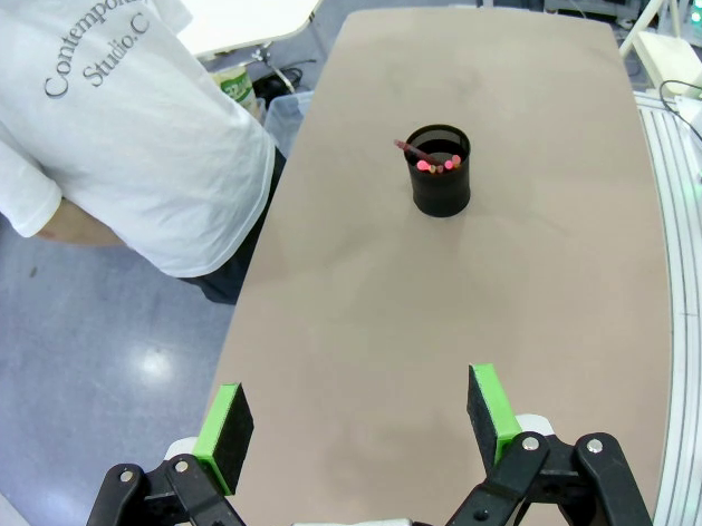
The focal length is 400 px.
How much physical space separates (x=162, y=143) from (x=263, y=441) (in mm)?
465

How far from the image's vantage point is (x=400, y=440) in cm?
44.1

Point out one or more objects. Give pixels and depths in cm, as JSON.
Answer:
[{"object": "pen holder", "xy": [445, 176], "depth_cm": 46.5}]

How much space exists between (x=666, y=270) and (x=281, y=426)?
55.8 cm

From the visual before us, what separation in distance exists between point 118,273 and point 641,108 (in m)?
2.324

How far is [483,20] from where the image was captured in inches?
28.21

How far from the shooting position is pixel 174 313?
1.748 meters

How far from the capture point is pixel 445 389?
0.454m

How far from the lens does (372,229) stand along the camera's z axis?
22.46 inches

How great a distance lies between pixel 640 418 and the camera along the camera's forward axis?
37.2cm

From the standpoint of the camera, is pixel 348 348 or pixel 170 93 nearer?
pixel 348 348

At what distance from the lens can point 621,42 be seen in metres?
1.735

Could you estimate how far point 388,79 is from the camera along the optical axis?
69.5 cm

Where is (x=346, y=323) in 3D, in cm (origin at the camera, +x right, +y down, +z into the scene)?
(-0.6, 7.9, 52.1)

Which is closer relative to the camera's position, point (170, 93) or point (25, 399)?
point (170, 93)

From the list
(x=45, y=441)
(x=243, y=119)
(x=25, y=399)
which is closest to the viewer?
(x=243, y=119)

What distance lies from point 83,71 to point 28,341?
242.8 cm

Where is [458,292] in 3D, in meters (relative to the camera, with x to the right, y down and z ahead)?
(0.136, 0.037, 0.501)
